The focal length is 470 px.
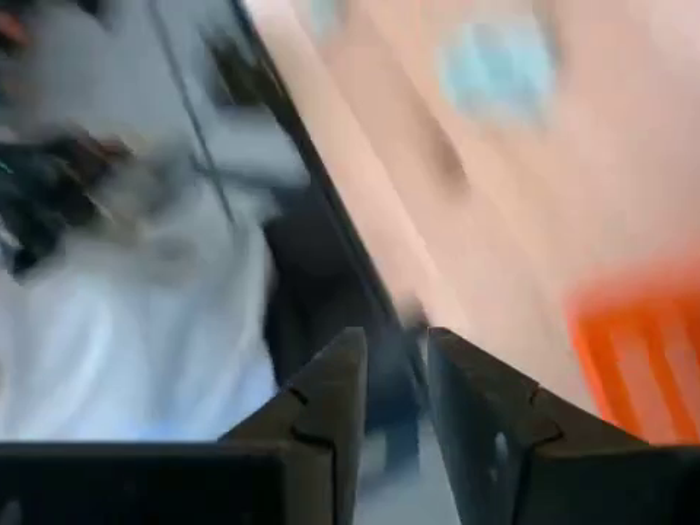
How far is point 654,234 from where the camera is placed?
0.564 ft

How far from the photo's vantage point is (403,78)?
25.6cm

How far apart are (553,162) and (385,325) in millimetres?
140

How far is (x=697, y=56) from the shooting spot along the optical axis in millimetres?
154

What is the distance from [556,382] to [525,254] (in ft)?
0.194

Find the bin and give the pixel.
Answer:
(674, 374)

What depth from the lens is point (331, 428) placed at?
0.203ft

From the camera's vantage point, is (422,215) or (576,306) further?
(422,215)

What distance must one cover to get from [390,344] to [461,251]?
0.080m

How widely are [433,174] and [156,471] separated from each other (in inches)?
9.10

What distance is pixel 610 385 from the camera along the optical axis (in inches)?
5.77

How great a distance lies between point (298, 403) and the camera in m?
0.069

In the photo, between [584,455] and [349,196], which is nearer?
[584,455]

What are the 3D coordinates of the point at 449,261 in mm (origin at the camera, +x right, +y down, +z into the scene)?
(53, 0, 249)

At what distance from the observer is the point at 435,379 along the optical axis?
0.316 feet

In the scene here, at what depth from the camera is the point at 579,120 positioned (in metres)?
0.186

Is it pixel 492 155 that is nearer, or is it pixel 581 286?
pixel 581 286

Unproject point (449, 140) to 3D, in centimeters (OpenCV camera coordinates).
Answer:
(5.0, -6.1, 23.8)
